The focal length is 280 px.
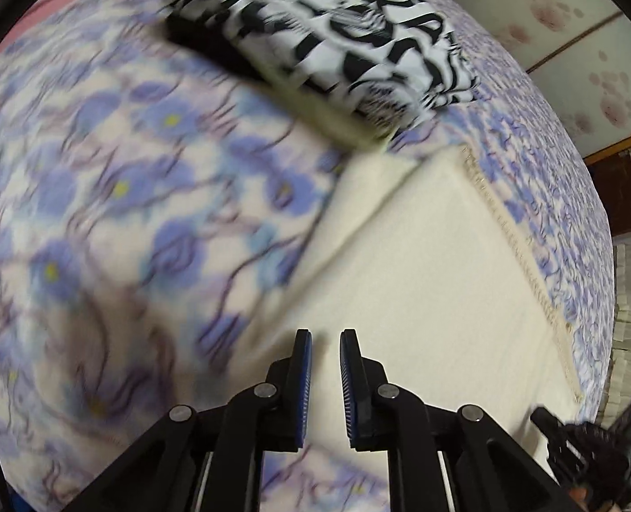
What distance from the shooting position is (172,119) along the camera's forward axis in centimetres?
17.8

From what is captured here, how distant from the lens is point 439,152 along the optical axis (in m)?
0.26

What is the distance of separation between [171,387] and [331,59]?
0.24 meters

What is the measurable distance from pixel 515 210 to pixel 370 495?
37.7 cm

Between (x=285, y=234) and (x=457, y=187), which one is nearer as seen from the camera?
(x=285, y=234)

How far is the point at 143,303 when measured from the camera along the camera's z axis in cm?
14.5

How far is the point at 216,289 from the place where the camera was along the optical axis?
166 mm

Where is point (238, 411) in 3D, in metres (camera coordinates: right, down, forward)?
(-0.021, 0.042, 0.065)

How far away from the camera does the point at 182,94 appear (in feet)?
0.60

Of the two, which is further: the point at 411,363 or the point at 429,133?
the point at 429,133

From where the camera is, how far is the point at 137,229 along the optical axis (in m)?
0.15

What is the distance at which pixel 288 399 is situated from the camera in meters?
0.07

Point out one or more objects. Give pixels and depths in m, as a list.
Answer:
- purple cat-print blanket (113,217): 0.147 m
- cream fluffy garment (434,270): 0.214 m
- folded black-and-white printed garment (345,43): 0.163 m

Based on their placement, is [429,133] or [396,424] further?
[429,133]

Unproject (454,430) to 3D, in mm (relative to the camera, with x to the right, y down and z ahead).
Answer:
(38, 47, 57)

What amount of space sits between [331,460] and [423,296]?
0.15 meters

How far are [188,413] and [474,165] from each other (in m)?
0.33

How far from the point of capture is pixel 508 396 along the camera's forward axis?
0.22 meters
